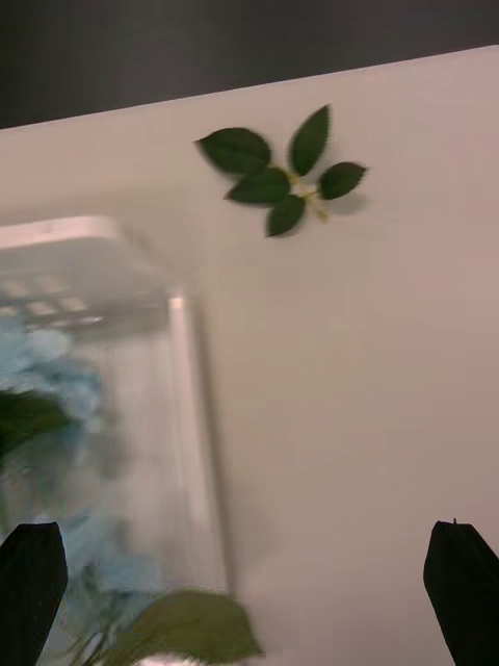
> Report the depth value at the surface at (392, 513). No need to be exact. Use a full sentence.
The surface at (392, 513) is at a depth of 32 cm.
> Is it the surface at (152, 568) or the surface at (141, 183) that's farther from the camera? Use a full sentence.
Seen from the camera, of the surface at (152, 568) and the surface at (141, 183) the further one is the surface at (141, 183).
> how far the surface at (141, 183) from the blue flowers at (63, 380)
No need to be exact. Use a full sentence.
The distance from the surface at (141, 183) to the blue flowers at (63, 380) is 19 cm.
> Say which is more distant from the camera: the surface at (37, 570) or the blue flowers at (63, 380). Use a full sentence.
Out of the surface at (37, 570) and the blue flowers at (63, 380), the one further from the camera is the blue flowers at (63, 380).
